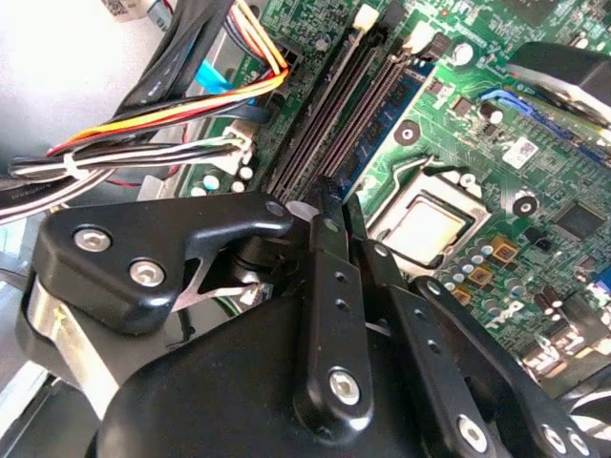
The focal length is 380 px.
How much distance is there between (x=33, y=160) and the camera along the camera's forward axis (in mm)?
128

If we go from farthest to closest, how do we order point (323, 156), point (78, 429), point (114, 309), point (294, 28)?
point (78, 429) > point (323, 156) > point (294, 28) > point (114, 309)

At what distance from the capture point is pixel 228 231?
100 mm

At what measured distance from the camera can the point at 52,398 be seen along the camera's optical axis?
0.221 meters

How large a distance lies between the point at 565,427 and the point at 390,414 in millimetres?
44

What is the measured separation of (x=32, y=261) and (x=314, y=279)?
0.059 meters

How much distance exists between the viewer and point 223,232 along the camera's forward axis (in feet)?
0.322

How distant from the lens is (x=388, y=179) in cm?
18.8

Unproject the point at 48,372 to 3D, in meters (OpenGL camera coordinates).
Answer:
(-0.126, -0.072, -0.184)

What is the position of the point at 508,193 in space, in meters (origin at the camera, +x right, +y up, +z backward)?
(0.102, 0.016, -0.189)

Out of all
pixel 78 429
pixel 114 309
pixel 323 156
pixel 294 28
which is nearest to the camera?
pixel 114 309

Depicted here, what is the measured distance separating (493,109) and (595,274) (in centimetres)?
12.7

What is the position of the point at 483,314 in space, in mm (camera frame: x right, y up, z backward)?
(110, -55, -231)

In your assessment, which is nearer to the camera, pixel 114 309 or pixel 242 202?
pixel 114 309

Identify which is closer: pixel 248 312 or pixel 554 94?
pixel 248 312

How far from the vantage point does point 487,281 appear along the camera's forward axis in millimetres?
218

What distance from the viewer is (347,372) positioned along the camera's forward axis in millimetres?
69

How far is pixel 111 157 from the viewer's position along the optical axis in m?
0.129

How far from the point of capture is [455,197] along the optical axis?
0.186m

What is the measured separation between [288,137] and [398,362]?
0.370 ft

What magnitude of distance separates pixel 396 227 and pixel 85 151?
14.3 cm

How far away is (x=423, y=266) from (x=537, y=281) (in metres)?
0.070
